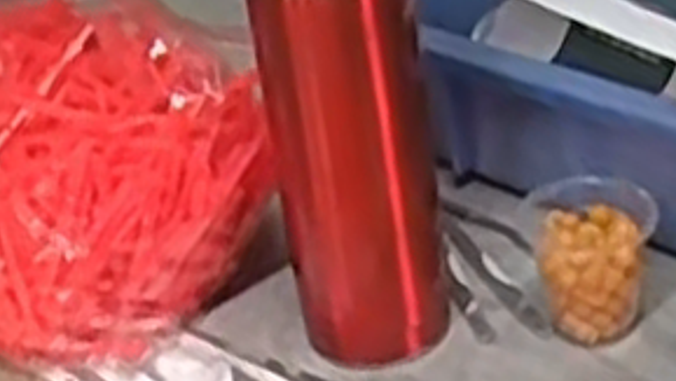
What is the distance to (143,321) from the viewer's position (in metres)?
0.618

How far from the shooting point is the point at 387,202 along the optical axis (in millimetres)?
578

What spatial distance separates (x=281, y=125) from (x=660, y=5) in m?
0.184

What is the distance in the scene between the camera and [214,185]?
0.601 m

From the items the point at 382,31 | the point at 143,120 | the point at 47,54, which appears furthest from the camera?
the point at 47,54

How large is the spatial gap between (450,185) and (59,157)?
195mm

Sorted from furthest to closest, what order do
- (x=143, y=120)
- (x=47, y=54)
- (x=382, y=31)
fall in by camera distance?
(x=47, y=54) → (x=143, y=120) → (x=382, y=31)

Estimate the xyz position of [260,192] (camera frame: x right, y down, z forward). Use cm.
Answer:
(-3.1, 0.1, 61.0)

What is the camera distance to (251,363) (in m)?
0.604

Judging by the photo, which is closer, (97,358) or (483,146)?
(97,358)

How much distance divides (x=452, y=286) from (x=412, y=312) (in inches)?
1.24

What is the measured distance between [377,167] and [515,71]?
0.091 meters

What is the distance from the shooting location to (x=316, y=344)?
1.996 feet

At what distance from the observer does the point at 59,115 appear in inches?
23.85

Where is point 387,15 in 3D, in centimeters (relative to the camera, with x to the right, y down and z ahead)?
(1.7, -6.1, 53.5)

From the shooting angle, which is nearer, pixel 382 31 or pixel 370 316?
pixel 382 31

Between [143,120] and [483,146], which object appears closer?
[143,120]

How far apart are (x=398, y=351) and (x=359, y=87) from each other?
4.59 inches

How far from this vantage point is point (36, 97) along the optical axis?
611mm

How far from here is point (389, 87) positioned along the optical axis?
1.810ft

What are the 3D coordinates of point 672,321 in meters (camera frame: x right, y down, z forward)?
(0.130, 0.051, 0.602)

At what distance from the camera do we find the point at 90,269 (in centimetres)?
59.4

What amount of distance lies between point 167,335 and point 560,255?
0.161 metres
